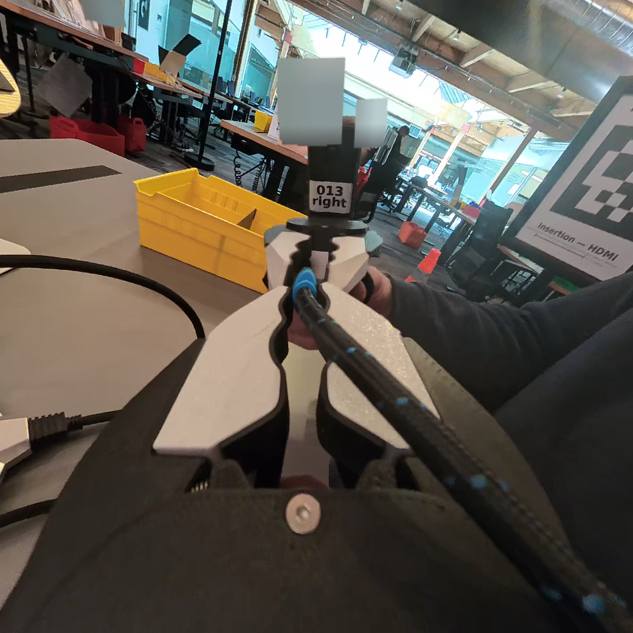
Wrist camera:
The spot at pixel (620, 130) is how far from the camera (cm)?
approx. 50.6 centimetres
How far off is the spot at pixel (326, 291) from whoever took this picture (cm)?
approx. 11.8 centimetres
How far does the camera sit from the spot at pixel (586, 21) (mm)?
approx. 2802 millimetres
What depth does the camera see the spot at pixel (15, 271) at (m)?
approx. 0.328 metres
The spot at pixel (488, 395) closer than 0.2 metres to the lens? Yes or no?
no
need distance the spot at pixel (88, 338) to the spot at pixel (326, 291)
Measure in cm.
approx. 30.7 centimetres
